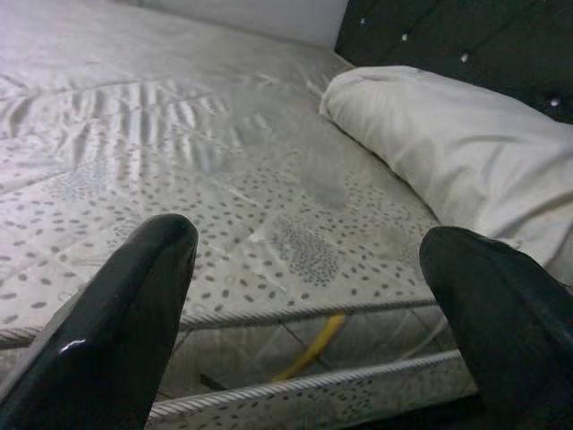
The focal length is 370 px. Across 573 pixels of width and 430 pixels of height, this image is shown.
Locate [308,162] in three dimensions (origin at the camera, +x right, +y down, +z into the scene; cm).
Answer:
(3.2, -8.4, 60.0)

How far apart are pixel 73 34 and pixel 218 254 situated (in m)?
0.766

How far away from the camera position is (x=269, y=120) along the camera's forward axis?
0.714 metres

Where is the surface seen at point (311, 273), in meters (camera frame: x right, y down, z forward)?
(0.023, 0.063, 0.376)

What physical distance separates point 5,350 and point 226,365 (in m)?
0.155

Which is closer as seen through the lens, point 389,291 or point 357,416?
point 389,291

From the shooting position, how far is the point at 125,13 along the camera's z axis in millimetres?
1136

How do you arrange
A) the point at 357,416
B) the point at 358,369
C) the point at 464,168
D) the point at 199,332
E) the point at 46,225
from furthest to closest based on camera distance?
the point at 464,168, the point at 357,416, the point at 358,369, the point at 46,225, the point at 199,332

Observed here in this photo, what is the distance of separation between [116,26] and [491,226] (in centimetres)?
104.7

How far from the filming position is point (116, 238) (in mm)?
342

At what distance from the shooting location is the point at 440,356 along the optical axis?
0.417 metres

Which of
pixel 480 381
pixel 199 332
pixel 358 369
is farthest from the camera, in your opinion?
pixel 358 369

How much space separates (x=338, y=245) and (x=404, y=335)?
12.0 cm

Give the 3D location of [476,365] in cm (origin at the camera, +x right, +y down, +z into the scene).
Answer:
(4.2, 3.4, 7.9)

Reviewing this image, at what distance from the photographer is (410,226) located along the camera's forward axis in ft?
1.697

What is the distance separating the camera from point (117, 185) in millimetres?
409

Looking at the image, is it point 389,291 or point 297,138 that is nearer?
point 389,291

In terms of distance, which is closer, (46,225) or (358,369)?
(46,225)

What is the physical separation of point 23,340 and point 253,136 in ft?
1.492

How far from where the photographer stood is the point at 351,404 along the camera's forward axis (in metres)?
0.415

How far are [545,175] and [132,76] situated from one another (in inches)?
27.91

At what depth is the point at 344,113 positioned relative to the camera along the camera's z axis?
2.503 ft

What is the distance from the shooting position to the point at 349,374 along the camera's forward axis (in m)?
0.364
